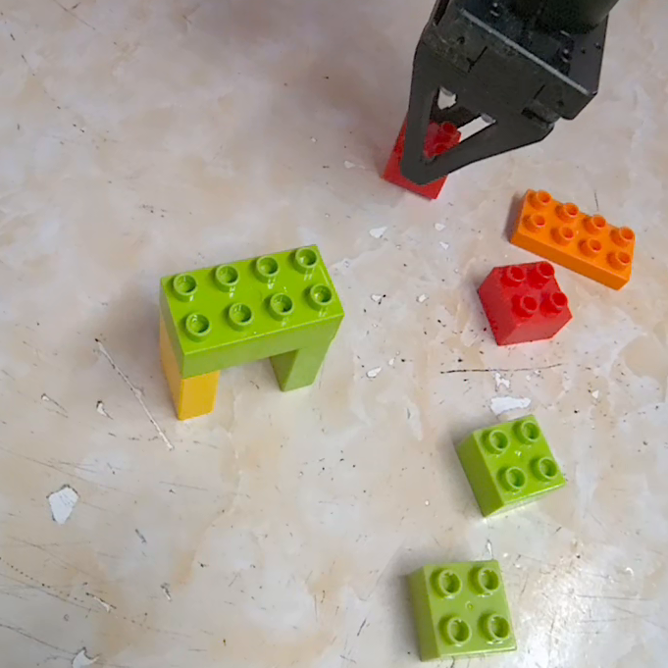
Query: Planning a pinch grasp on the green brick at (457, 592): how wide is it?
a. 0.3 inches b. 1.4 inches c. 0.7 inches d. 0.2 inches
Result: b
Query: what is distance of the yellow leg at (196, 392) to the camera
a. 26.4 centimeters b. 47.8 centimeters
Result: a
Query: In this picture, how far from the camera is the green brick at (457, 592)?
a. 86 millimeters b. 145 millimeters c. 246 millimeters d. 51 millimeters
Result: c
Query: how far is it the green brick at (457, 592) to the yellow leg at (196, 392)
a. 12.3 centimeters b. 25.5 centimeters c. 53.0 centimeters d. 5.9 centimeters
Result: a
